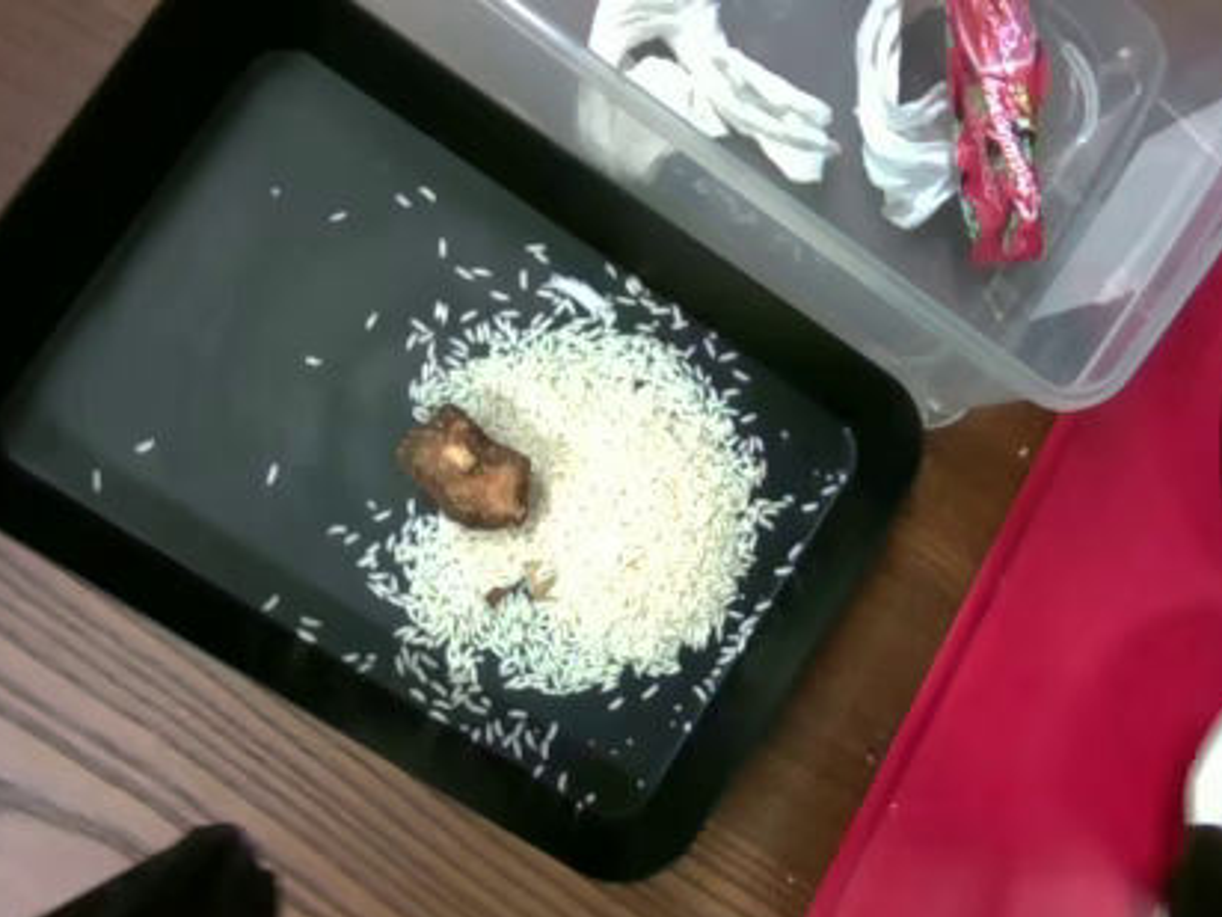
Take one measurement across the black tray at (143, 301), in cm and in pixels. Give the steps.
Physical size ~ 27.4 cm
Edge pixels: (36, 174), (793, 680)
Apparent size = sqrt((793 - 36)**2 + (680 - 174)**2) = 911 px
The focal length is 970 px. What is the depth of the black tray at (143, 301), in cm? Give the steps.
Depth = focal length * physical size / apparent size = 970 * 27.4 / 911 = 29.2 cm
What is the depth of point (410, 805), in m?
0.327
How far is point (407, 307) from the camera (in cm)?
32.5
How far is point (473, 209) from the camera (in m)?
0.329
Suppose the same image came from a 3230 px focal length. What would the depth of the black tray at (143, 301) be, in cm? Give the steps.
Depth = focal length * physical size / apparent size = 3230 * 27.4 / 911 = 97.1 cm
